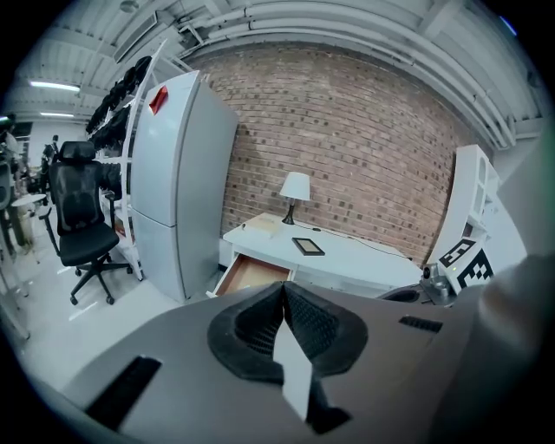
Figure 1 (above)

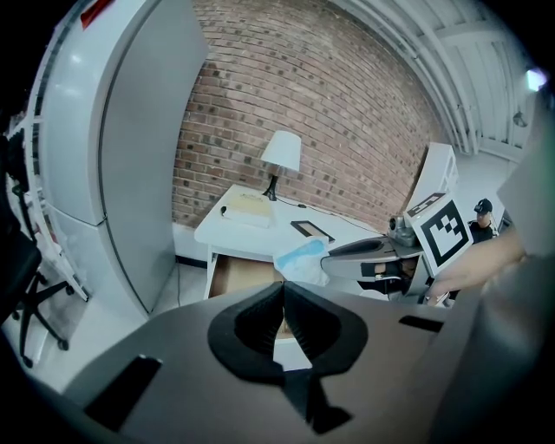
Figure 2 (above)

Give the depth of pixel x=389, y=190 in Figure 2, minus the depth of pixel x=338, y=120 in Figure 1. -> 24.2 centimeters
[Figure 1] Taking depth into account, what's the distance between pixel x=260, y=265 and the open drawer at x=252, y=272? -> 6.2 centimeters
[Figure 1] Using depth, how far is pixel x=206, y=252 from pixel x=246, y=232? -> 63.7 centimeters
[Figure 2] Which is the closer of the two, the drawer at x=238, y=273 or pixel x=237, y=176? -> The drawer at x=238, y=273
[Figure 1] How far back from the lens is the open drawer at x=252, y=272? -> 69.3 centimeters
